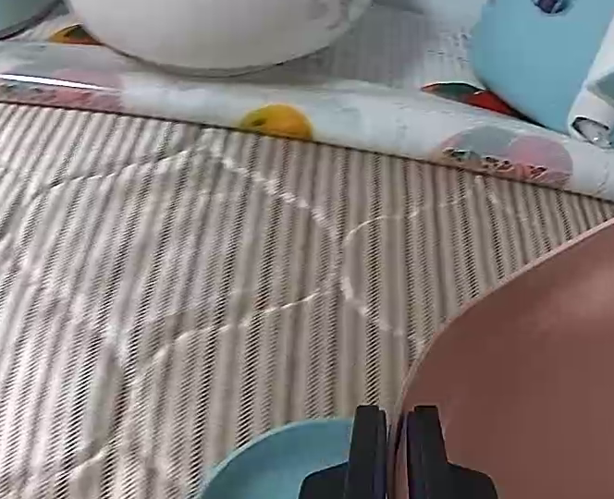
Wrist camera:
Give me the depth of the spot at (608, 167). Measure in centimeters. 29.1 cm.
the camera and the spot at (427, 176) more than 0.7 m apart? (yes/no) No.
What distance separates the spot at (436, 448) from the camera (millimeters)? 98 mm.
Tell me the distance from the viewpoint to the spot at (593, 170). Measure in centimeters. 29.0 cm.
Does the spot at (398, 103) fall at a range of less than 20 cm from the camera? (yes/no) No.
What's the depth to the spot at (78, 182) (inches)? 10.1 in.
